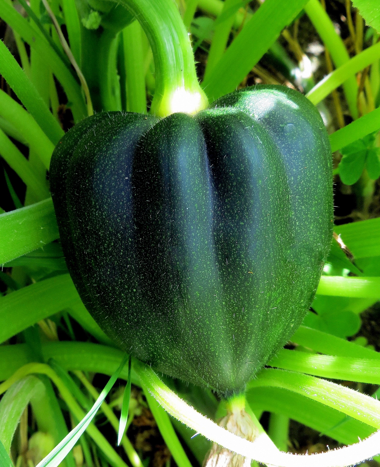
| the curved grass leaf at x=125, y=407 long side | 3.6 centimetres. |
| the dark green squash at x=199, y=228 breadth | 12.0 centimetres. |
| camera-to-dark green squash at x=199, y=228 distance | 28.2 centimetres. |
